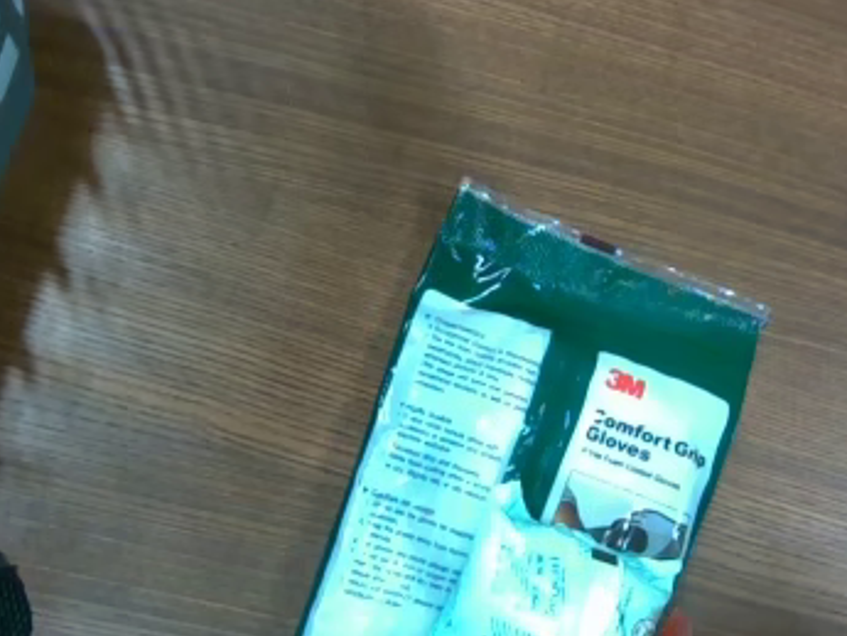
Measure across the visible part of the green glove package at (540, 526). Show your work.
True span ~ 12.4 cm
Edge pixels: (359, 464), (675, 572)
Span in pixels = sqrt((675 - 359)**2 + (572 - 464)**2) = 334 px
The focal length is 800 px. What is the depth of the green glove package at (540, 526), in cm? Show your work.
Depth = focal length * true span / span in pixels = 800 * 12.4 / 334 = 29.7 cm
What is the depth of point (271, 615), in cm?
29.3
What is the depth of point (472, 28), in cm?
33.2
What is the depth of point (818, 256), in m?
0.340
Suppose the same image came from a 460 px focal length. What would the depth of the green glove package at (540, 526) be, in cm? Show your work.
Depth = focal length * true span / span in pixels = 460 * 12.4 / 334 = 17.1 cm
